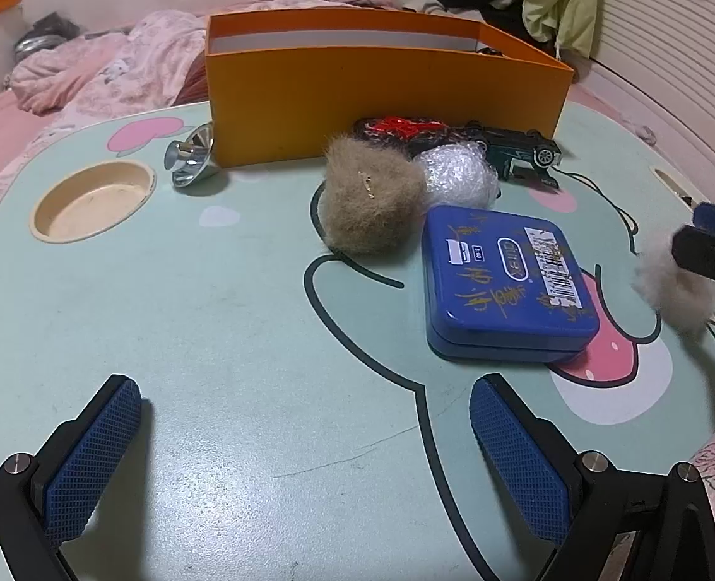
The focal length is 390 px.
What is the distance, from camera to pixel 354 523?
9.0cm

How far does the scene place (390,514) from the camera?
0.092 m

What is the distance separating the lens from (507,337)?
0.116 m

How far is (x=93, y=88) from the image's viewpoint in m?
0.494

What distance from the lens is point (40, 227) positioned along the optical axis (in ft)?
0.514

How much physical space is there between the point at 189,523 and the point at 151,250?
0.113m

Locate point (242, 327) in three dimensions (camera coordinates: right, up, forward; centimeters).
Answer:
(-3.9, -1.3, 12.9)

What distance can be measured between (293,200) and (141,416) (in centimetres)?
11.9

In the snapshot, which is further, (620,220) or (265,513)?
(620,220)

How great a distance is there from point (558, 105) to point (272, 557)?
291 mm

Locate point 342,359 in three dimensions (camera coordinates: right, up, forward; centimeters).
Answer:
(-0.5, -2.2, 12.5)

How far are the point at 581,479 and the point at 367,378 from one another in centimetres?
7.3

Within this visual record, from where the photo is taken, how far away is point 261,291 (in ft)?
0.461

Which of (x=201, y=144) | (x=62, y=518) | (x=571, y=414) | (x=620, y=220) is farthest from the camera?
(x=620, y=220)

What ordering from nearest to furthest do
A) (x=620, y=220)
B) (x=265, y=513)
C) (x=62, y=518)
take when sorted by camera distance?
1. (x=62, y=518)
2. (x=265, y=513)
3. (x=620, y=220)

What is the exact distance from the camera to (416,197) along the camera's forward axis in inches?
5.94

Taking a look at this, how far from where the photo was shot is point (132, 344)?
0.118 metres

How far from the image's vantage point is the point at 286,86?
17.0 centimetres

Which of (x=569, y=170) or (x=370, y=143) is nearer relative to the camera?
(x=370, y=143)

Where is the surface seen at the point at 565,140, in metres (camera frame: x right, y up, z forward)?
(0.180, 0.121, 0.278)

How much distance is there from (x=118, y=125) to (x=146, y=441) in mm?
248

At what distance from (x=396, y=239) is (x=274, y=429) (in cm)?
8.6
